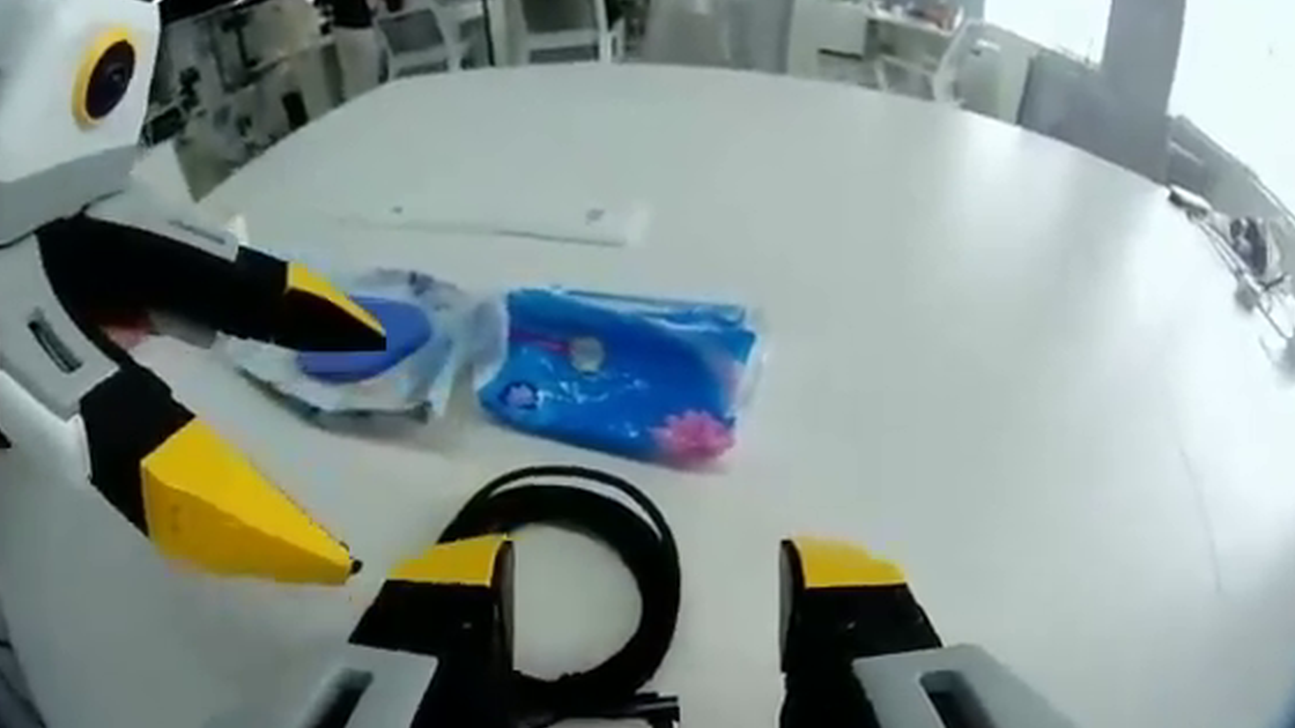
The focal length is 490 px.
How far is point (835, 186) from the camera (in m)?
0.430
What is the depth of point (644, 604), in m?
0.170
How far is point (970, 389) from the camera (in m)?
0.241
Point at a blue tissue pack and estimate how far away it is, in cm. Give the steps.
Pixel: (616, 373)
Edge pixels: (485, 363), (748, 388)
Size in pixels = sqrt((748 - 485)^2 + (388 - 363)^2) = 264 px
True size ≈ 13.6 cm
Distance from the camera = focal length * true size / size in pixels = 490 * 13.6 / 264 = 25.2 cm
